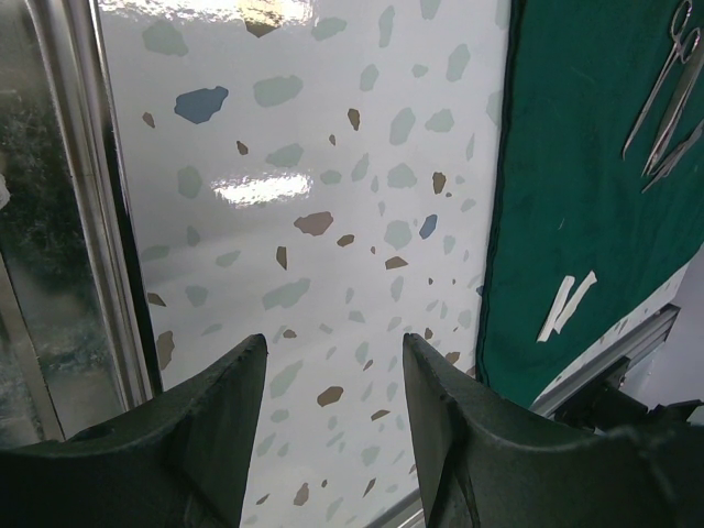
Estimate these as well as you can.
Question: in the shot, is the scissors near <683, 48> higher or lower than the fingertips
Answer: In the shot, the scissors near <683, 48> appears higher than the fingertips.

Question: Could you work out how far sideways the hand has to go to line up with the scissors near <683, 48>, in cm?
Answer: It's 28.4 cm to the right.

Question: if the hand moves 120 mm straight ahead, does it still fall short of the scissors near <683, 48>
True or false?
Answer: true

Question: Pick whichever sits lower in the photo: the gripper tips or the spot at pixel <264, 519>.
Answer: The spot at pixel <264, 519> is lower in the photo.

